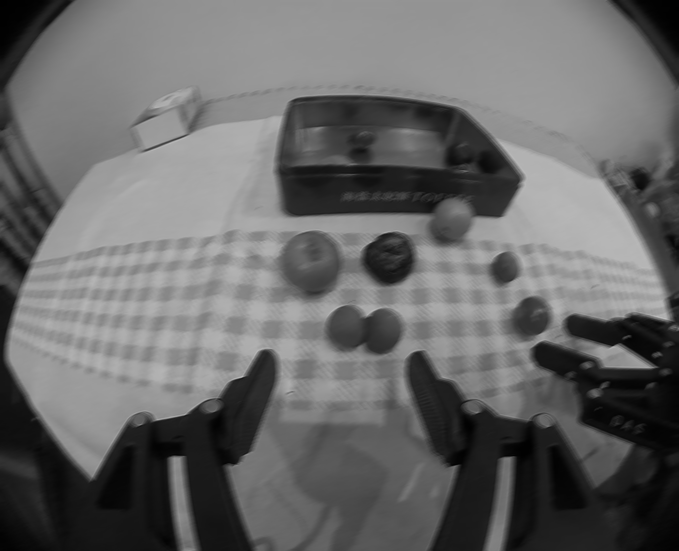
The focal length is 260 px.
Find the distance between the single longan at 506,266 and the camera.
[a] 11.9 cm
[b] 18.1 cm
b
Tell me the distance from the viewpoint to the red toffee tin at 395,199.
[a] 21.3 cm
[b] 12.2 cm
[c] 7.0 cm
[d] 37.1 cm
a
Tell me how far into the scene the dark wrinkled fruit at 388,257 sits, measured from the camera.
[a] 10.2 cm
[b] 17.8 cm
b
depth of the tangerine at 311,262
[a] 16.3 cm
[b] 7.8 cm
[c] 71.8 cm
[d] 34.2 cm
a
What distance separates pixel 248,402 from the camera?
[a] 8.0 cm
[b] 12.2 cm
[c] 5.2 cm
a
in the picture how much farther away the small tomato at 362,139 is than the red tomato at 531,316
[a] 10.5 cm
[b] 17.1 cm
a
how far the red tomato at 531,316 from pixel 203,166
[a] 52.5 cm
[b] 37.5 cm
b
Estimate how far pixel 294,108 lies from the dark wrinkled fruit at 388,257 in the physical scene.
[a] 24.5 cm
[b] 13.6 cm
a
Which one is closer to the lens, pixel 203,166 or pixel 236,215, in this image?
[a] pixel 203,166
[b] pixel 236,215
b
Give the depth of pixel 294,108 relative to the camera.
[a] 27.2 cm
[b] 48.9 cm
a
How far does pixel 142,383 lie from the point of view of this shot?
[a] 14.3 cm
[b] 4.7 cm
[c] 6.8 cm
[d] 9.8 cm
a
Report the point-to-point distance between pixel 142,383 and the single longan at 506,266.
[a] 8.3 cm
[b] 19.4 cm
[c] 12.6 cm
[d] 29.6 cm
d
